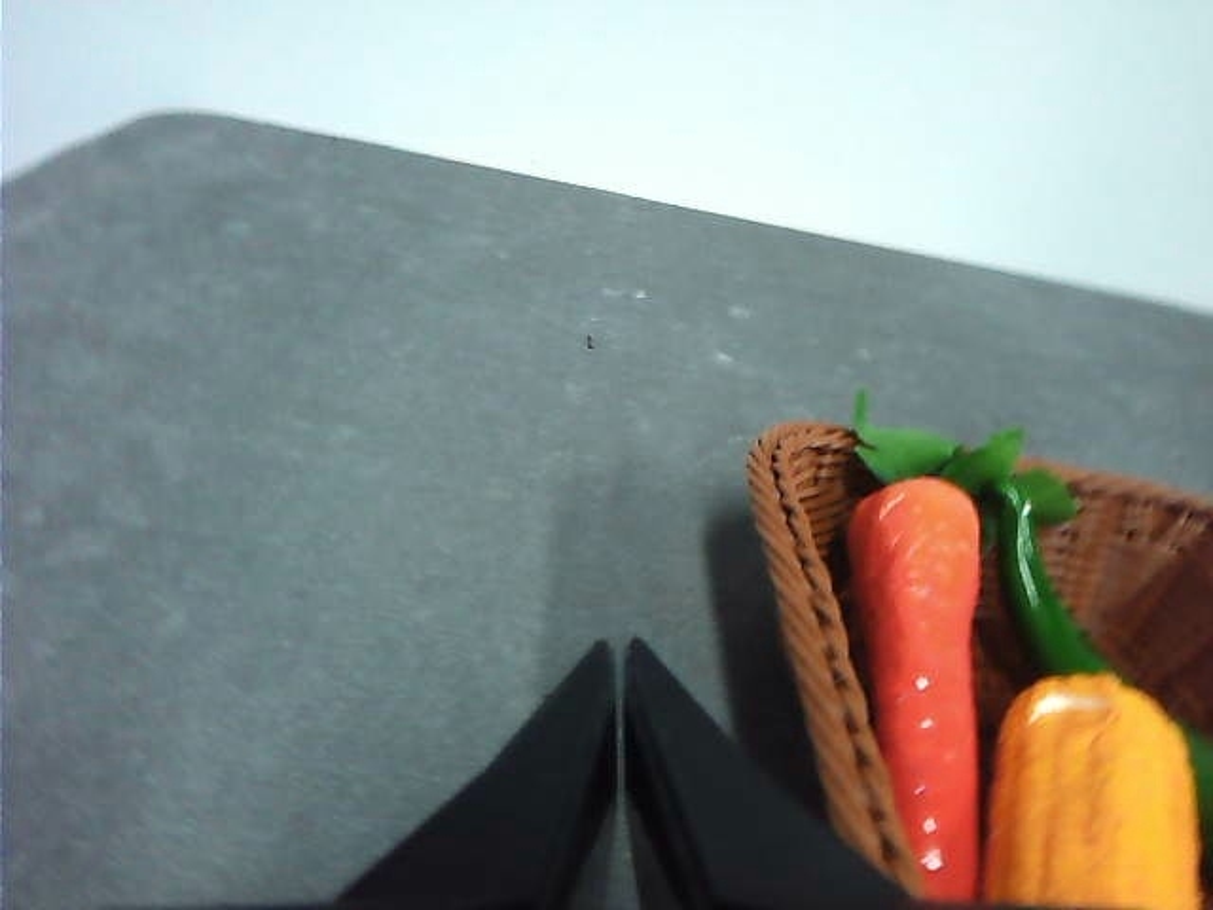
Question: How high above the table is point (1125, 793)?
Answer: It's 5.8 centimetres up.

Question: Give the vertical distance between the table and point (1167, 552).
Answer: It's 4.6 centimetres up.

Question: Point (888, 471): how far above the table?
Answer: Its height is 6.6 centimetres.

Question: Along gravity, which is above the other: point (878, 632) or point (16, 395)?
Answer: Point (878, 632) is higher.

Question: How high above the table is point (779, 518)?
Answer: It's 6.6 centimetres up.

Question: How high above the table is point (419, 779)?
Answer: It's 0.0 centimetres up.

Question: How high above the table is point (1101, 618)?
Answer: It's 1.5 centimetres up.

